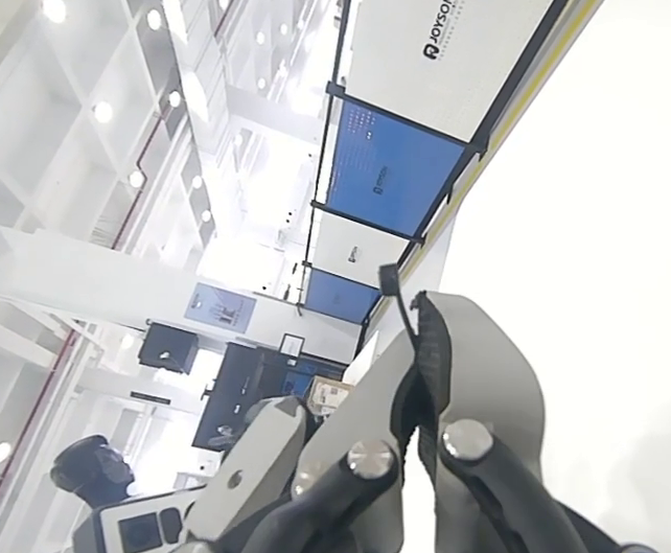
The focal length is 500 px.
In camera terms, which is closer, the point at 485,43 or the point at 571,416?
the point at 571,416

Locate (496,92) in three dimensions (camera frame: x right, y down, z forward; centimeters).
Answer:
(90.2, -97.7, 255.7)

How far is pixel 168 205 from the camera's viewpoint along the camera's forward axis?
741.2cm

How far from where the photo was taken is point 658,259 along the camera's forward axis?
0.701 ft

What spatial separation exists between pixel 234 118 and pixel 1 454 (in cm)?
519.4

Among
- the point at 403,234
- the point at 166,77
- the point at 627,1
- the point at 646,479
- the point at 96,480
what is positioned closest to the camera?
the point at 646,479

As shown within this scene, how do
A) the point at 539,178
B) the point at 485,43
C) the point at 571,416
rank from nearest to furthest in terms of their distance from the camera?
the point at 571,416
the point at 539,178
the point at 485,43

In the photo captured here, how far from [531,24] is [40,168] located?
531.1 centimetres

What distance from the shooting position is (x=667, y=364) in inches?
7.23

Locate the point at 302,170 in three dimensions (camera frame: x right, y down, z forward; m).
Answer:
(-0.344, -1.494, 7.405)

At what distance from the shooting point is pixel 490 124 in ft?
9.029

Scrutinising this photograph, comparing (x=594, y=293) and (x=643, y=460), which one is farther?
(x=594, y=293)

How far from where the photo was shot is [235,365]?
514.6 centimetres

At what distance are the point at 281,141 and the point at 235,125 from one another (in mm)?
670

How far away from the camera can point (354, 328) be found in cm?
550.4

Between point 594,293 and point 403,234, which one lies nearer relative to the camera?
point 594,293

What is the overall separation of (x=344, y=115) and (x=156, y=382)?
5006 mm

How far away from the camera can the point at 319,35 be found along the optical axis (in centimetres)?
761.1

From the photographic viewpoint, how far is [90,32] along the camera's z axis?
5978mm

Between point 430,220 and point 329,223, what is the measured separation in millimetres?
884

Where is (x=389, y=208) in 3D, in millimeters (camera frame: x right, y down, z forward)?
(470, -496, 3685)

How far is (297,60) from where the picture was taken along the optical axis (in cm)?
757.1

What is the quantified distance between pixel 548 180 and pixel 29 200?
20.777ft
